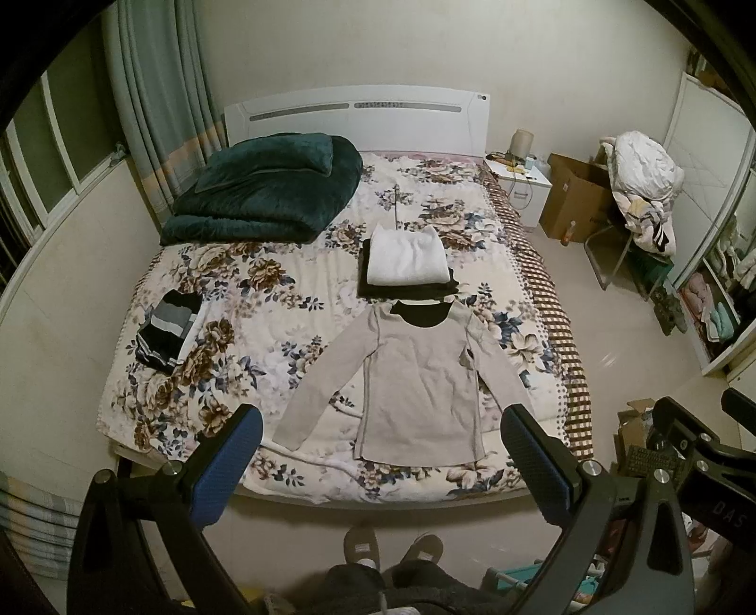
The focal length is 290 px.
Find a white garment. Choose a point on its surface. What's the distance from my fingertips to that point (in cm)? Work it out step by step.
Where the fingertips would meet: pixel (382, 394), depth ~ 13.1 cm
White garment: pixel (402, 257), depth ~ 92.4 cm
Forward = object depth - fingertip depth = 92.4 - 13.1 = 79.3 cm
Right of the fingertips ~ 6.5 cm
Down from the fingertips ~ -23.5 cm
Total distance = sqrt(forward**2 + right**2 + down**2) = sqrt(79.3**2 + 6.5**2 + (-23.5)**2) = 83.0 cm
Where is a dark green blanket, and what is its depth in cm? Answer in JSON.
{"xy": [282, 206], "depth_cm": 104.1}
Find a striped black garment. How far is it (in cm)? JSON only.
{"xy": [161, 336], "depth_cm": 77.2}
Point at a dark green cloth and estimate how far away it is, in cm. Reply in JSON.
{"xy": [277, 152], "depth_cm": 115.7}
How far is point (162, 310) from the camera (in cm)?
82.8
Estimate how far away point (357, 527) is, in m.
0.89
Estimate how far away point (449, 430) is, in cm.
69.4
